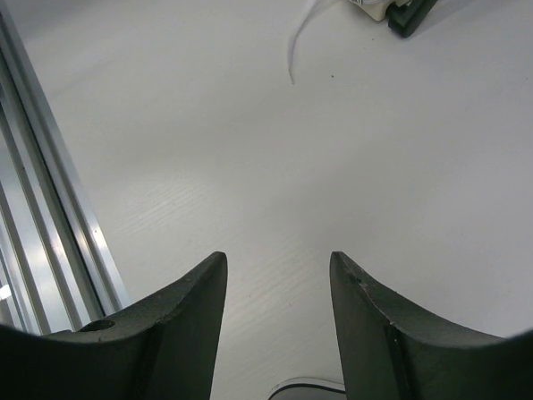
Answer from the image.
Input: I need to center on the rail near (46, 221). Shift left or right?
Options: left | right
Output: left
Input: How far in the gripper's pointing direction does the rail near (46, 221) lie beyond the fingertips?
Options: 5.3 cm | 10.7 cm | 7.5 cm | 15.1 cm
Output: 15.1 cm
